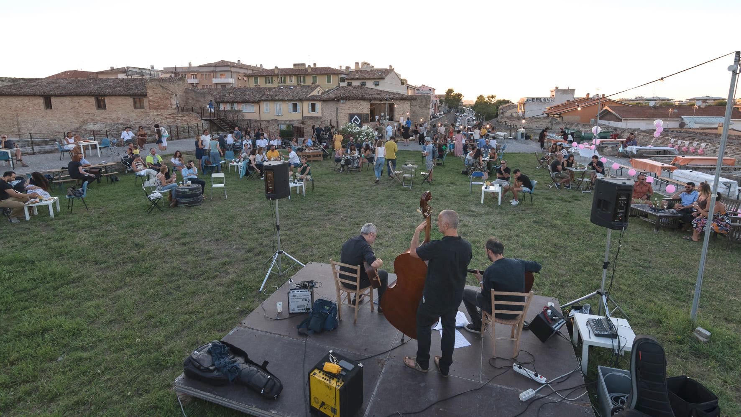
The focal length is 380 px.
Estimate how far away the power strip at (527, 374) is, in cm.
383.4
